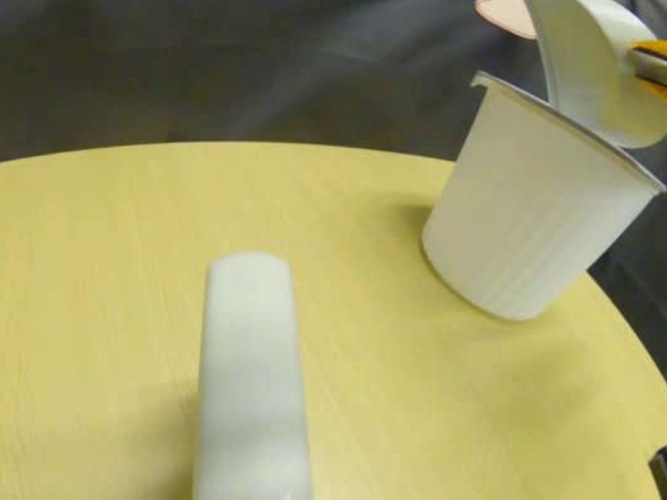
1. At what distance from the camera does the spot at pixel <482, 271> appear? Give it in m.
0.408 meters
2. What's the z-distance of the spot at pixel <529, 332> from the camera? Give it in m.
0.433 meters
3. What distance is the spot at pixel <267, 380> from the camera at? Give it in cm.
12.0 centimeters
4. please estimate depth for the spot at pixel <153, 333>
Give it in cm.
29.4 centimeters
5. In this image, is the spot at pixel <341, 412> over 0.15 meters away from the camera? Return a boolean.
true
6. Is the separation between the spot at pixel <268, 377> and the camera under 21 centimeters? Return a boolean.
true
